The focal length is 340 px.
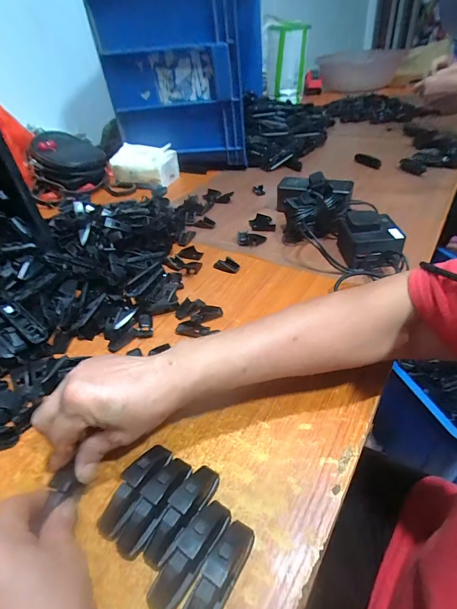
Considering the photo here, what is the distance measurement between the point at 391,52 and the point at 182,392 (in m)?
2.638

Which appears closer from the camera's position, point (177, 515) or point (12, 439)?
point (177, 515)

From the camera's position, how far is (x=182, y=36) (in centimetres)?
83.9

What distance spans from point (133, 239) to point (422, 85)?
3.030 ft

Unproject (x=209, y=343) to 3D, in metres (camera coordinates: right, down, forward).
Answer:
(-0.017, 0.034, 0.299)

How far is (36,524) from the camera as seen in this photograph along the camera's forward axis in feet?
0.783

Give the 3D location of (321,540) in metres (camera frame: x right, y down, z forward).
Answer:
(0.068, 0.172, 0.248)

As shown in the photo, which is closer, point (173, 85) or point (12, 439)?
point (12, 439)

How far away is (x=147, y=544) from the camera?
25.2 centimetres

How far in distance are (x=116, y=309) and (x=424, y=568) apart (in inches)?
16.12

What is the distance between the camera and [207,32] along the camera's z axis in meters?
0.736

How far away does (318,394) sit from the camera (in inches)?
13.38

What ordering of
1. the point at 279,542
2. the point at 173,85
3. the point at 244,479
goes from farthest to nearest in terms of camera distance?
the point at 173,85
the point at 244,479
the point at 279,542

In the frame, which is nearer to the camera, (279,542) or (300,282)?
(279,542)

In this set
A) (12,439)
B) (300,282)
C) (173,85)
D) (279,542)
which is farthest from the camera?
(173,85)

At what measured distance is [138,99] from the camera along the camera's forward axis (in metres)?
0.826

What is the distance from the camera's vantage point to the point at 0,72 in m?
1.180

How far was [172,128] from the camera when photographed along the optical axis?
844mm

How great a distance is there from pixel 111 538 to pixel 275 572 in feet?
0.411

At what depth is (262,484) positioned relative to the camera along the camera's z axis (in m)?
0.282

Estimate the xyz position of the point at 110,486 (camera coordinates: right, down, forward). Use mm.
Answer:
(-102, 157, 294)

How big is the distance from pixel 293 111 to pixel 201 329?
0.872 m

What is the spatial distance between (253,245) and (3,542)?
45.9 centimetres
